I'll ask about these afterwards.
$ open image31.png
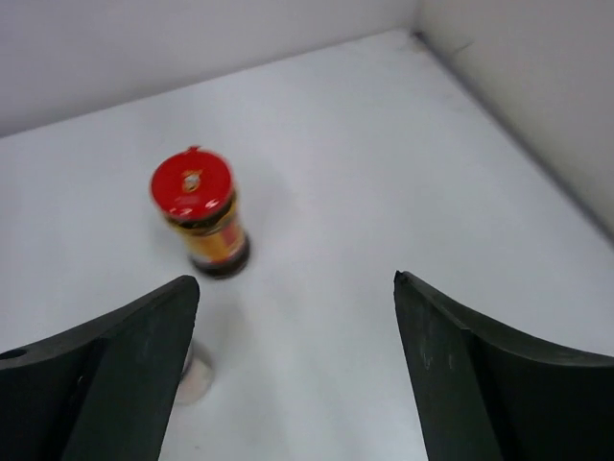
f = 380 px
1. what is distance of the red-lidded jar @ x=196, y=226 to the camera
Approx. 303 millimetres
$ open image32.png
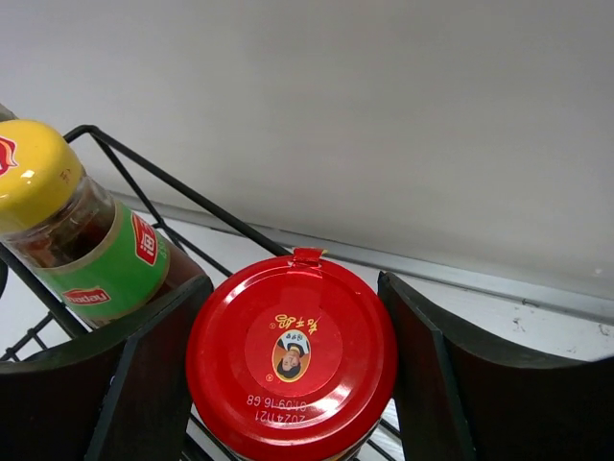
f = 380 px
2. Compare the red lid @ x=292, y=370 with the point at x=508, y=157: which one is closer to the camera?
The red lid @ x=292, y=370
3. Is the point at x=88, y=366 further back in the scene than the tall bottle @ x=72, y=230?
No
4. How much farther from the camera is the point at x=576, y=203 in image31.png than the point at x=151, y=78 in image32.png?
112 millimetres
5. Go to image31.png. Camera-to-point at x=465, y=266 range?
Approx. 409 millimetres
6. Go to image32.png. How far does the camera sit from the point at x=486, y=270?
Approx. 423 millimetres
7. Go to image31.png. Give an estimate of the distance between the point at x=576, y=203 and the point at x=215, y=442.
Approx. 479 millimetres
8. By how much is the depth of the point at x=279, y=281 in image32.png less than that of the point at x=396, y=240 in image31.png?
317 millimetres
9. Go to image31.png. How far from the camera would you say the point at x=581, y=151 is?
Approx. 445 millimetres
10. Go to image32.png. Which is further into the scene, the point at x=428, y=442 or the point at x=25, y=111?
The point at x=25, y=111
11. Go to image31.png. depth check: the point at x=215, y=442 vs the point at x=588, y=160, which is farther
The point at x=588, y=160
